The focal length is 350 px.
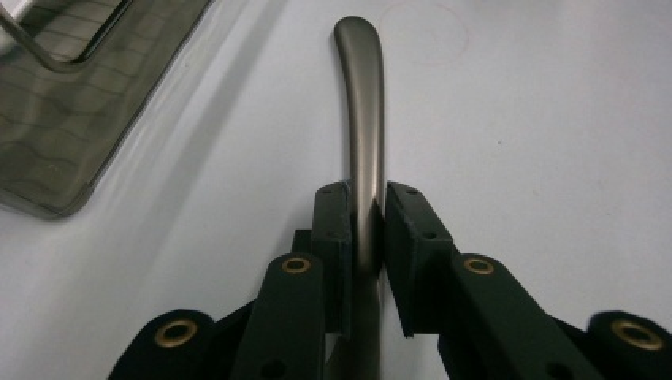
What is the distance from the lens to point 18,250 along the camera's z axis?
0.354ft

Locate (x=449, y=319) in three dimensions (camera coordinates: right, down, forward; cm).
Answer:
(2.3, 2.6, 6.8)

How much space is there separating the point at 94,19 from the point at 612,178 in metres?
0.215

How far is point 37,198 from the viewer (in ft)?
0.323

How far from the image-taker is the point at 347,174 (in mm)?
109

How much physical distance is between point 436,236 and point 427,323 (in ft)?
0.063

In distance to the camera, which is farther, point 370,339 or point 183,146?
point 183,146

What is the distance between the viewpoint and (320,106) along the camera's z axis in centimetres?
13.3

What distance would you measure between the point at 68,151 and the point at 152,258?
0.041 m

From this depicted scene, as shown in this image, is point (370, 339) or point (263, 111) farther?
point (263, 111)

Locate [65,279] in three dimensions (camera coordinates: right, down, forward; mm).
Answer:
(-83, 28, 105)

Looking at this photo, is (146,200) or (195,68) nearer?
(146,200)

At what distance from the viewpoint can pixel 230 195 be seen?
118 millimetres

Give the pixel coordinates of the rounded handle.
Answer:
(360, 111)

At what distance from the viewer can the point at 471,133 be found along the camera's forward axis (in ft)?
0.427

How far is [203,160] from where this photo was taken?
0.123 m

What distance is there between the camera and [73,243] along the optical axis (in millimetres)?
109

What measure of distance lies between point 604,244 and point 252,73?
142 millimetres
